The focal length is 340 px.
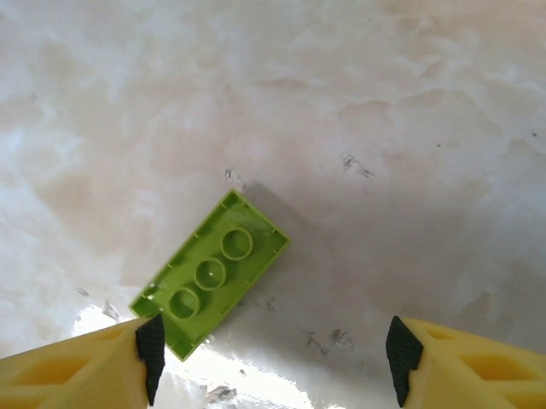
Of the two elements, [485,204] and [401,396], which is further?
[485,204]

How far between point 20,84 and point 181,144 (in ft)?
0.290

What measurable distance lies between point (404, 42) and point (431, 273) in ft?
0.330

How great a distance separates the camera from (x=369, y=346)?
0.136 metres

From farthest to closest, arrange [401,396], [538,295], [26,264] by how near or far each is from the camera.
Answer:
[26,264] > [538,295] > [401,396]

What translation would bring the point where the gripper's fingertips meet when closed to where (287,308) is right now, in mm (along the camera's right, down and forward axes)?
(5, 7, 48)

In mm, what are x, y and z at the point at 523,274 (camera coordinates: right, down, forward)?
(101, 27, 133)

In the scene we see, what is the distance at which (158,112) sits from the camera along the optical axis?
154mm

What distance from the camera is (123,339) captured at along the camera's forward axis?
0.076 m

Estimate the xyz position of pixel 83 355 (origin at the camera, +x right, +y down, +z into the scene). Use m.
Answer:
(-0.040, 0.031, 0.069)

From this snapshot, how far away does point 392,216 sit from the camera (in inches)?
5.52

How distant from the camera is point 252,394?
13.9cm

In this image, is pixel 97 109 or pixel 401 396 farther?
pixel 97 109

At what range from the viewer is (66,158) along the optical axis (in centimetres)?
15.6

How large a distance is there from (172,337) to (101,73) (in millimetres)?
126

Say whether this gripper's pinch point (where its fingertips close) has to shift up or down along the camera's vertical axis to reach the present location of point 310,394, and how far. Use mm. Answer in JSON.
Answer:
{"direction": "down", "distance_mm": 41}

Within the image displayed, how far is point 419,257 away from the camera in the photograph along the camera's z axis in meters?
0.138

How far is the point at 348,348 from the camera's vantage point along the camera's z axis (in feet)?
0.450

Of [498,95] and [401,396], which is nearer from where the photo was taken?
[401,396]

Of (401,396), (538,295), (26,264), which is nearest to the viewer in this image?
(401,396)

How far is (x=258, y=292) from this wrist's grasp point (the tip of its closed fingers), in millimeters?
50

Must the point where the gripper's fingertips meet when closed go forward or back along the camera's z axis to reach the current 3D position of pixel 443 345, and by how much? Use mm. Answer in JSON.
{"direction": "back", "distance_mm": 20}

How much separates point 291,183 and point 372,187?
34mm

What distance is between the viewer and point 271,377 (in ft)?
0.455

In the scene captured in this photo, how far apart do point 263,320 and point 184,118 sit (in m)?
0.096

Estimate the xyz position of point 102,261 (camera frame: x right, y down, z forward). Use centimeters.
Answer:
(-7.7, 2.4, 15.0)

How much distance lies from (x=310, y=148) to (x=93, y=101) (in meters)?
0.105
